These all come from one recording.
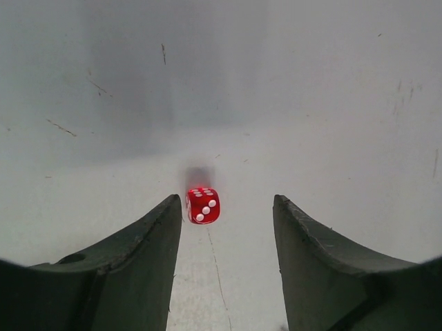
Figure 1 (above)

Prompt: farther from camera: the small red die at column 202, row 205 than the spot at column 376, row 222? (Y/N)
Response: N.

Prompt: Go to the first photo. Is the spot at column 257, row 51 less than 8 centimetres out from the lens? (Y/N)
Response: N.

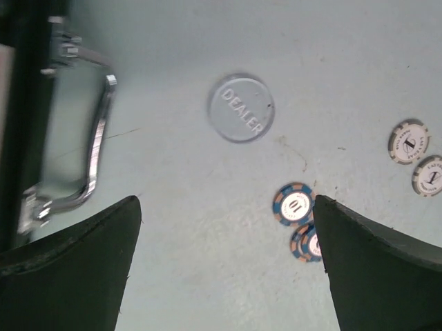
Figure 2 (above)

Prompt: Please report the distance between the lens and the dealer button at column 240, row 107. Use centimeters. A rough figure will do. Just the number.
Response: 23

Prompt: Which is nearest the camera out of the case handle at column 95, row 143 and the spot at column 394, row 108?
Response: case handle at column 95, row 143

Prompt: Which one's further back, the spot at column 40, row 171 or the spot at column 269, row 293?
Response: spot at column 269, row 293

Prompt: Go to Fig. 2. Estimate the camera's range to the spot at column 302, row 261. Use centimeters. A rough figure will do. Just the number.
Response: 28

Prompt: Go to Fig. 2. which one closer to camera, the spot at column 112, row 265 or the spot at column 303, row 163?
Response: spot at column 112, row 265

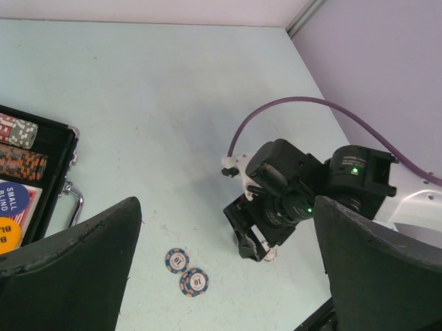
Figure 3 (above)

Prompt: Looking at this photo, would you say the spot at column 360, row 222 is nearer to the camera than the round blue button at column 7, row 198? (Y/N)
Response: Y.

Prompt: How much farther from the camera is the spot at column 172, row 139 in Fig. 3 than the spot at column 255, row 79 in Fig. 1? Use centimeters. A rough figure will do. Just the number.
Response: 40

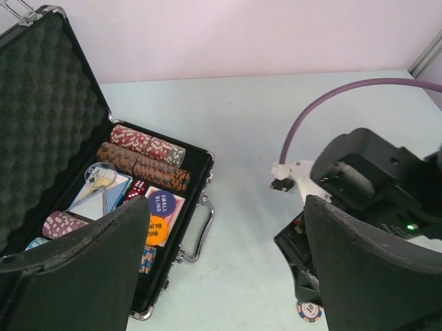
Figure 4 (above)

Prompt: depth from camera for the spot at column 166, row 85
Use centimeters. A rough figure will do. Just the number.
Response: 69

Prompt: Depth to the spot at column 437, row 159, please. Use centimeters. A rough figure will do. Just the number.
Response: 25

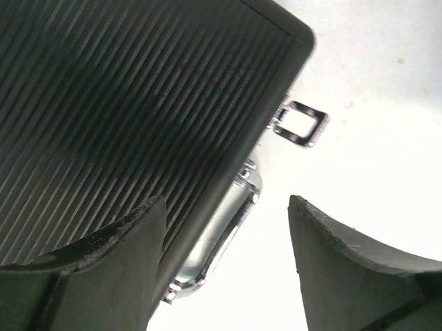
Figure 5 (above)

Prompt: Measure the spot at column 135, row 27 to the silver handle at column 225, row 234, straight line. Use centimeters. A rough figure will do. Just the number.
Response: 16

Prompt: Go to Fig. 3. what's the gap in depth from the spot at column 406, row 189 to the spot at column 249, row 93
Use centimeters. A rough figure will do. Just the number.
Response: 42

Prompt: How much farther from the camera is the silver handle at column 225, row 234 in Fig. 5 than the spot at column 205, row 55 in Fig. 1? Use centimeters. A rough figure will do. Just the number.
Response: 7

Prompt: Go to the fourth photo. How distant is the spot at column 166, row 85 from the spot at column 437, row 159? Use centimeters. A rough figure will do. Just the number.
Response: 57

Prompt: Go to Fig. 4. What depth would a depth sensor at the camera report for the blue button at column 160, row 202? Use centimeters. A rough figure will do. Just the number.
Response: 49

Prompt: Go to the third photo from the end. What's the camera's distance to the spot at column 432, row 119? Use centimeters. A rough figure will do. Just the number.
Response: 71

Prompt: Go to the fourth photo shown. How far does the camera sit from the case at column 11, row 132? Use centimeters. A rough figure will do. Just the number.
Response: 38

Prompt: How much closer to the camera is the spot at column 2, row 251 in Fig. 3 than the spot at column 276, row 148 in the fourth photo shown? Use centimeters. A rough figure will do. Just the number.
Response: 27

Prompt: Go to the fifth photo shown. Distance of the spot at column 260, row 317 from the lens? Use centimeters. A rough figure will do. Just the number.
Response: 26

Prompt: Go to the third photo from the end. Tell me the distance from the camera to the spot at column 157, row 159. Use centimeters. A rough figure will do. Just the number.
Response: 55

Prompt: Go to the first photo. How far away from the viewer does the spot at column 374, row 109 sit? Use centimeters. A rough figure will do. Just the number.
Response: 22

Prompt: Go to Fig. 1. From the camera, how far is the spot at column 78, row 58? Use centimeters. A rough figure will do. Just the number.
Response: 15

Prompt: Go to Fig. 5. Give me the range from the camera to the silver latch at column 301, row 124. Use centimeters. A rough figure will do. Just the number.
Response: 24

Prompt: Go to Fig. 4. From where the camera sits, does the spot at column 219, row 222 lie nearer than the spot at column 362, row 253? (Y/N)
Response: N.

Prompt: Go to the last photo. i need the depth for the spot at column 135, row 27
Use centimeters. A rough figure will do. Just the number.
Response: 16

